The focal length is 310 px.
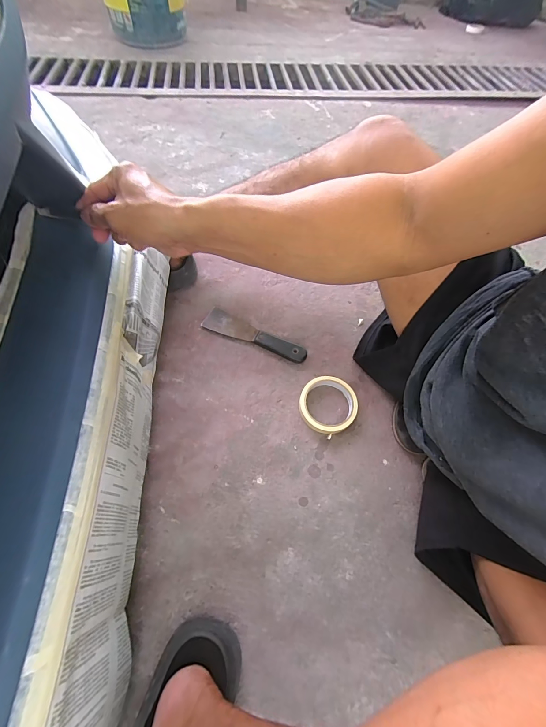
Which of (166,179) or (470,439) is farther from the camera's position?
(166,179)

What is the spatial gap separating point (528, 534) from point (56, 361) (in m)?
0.434

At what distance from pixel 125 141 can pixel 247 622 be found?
41.33 inches

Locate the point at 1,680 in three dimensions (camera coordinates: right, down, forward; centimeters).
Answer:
(-17.1, 19.9, 19.4)

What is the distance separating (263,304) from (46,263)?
0.353m

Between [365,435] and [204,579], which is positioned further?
[365,435]

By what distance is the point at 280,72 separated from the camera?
3.537ft

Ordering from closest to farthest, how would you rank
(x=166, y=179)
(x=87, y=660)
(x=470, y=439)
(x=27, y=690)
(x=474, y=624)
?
(x=27, y=690) → (x=87, y=660) → (x=470, y=439) → (x=474, y=624) → (x=166, y=179)

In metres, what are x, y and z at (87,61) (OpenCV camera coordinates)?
(-0.607, -0.989, 1.011)

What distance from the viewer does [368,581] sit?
0.409m

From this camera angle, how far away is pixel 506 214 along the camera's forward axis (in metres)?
0.216

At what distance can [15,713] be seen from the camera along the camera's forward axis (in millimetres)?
197

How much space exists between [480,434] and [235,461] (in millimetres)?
318

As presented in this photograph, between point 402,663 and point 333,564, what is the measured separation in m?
0.127

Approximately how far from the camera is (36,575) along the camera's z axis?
22.3cm

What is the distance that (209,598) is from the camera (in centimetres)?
39.2

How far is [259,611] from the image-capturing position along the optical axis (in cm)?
39.0

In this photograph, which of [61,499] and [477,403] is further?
[477,403]

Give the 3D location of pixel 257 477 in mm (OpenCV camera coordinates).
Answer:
(-23, 170, 461)

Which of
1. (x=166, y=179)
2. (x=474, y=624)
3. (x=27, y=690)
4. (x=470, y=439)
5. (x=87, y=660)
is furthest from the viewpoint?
(x=166, y=179)

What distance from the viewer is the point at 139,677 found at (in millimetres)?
355

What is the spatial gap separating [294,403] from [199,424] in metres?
0.159

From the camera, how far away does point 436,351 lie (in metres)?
0.405
